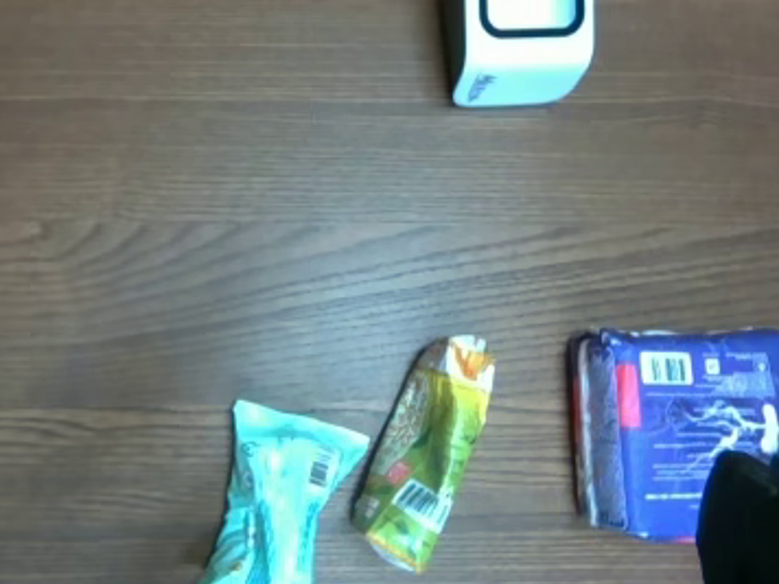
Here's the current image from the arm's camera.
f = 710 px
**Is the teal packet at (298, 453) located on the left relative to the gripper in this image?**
Yes.

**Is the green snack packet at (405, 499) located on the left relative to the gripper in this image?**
No.

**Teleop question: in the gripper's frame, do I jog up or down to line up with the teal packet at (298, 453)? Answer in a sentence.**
For pointing at the teal packet at (298, 453), the required vertical shift in the gripper's own frame is down.

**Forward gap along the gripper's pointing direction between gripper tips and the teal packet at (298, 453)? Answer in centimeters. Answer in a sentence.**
The axial distance from the jaws to the teal packet at (298, 453) is 26.0 centimeters.

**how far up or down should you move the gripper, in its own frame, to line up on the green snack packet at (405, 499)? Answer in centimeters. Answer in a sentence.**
The gripper's vertical error to the green snack packet at (405, 499), expressed in its own frame, is 23.9 centimeters down.

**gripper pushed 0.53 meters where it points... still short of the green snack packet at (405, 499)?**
No.

